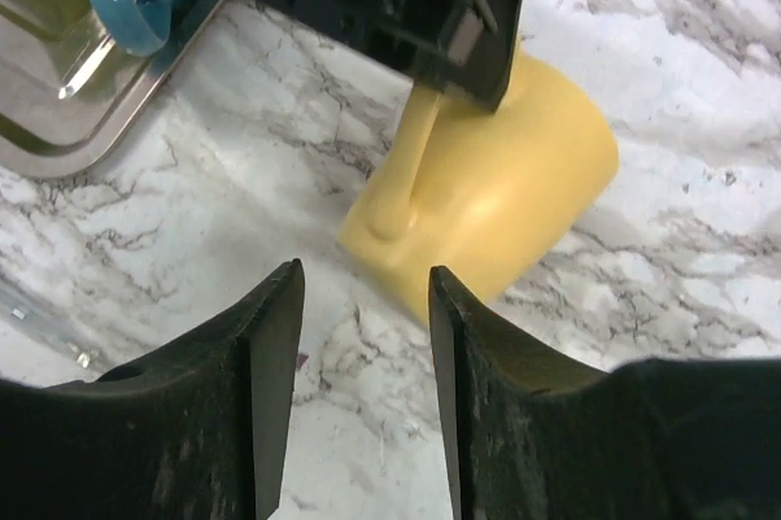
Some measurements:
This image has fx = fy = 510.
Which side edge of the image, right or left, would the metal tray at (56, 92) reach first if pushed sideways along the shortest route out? left
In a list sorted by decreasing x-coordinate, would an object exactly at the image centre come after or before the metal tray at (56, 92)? before
